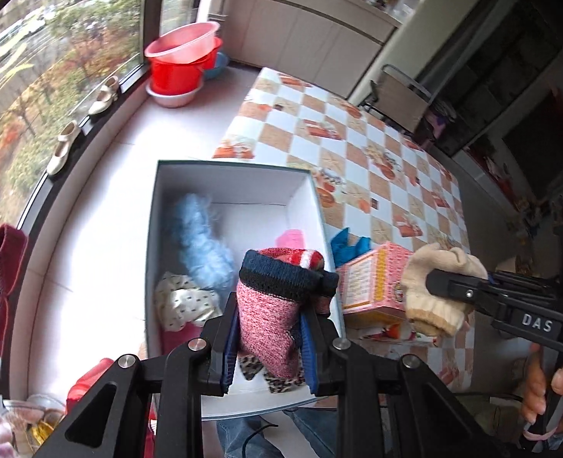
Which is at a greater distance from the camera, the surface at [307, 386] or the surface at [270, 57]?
the surface at [270, 57]
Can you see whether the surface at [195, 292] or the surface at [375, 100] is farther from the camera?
the surface at [375, 100]
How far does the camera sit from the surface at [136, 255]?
~76.7 cm
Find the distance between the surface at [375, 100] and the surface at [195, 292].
~123.7 cm
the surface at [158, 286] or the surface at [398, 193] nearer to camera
the surface at [158, 286]
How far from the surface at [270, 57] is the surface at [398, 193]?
~143.6 cm
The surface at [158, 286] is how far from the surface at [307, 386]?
~21.6 cm
